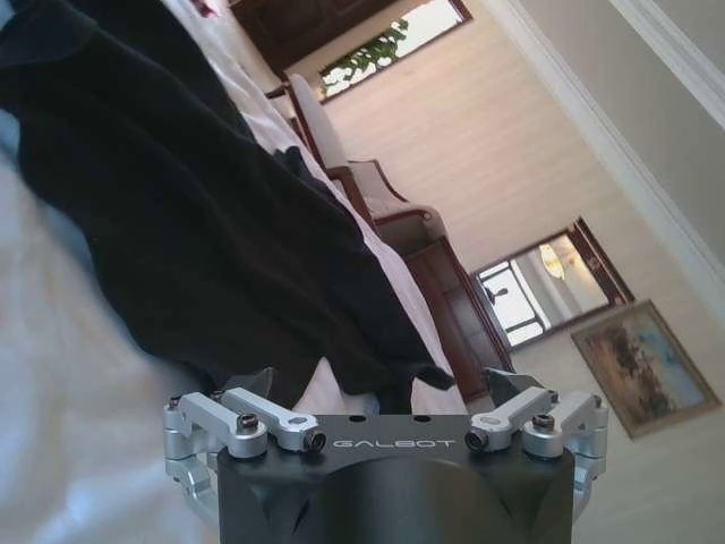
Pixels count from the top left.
> Tell me which of the surface at 656,79 and the surface at 540,84 sits nearer to the lens.
the surface at 656,79
> Range to the surface at 389,227?
3.3m
> Judge whether the surface at 679,389 lies more than 4.5m away from the camera.
no
> Estimate the distance that separates the surface at 378,98 and the surface at 679,501.
4.0m
> How far back from the lens is the surface at 532,228?
3.6m
> distance from camera to the surface at 378,98?
4.4m
> Tell me the distance from the viewpoint to the surface at 679,501.
2.8m
